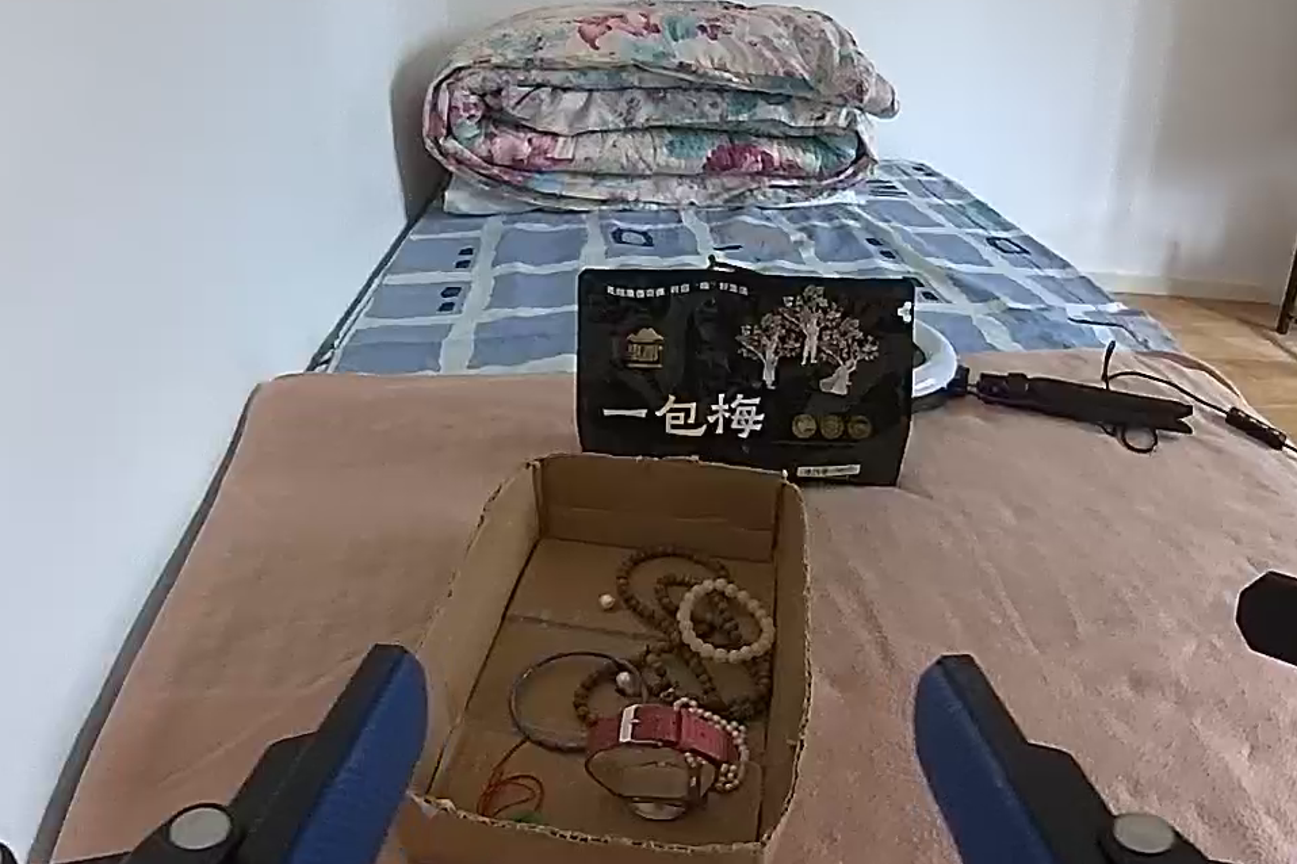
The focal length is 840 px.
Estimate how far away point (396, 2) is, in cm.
111.0
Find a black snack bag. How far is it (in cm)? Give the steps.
Pixel: (749, 385)
Opposite edges: (575, 353), (915, 383)
Apparent span = sqrt((915 - 575)^2 + (383 - 353)^2) = 341 px
Real span ≈ 23.9 cm
Depth = focal length * real span / apparent span = 840 * 23.9 / 341 = 58.9 cm
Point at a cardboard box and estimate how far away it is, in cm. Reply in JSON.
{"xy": [525, 845], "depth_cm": 29.4}
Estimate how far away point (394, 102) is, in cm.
114.5
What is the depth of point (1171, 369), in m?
0.79
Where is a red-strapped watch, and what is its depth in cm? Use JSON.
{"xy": [664, 737], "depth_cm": 32.7}
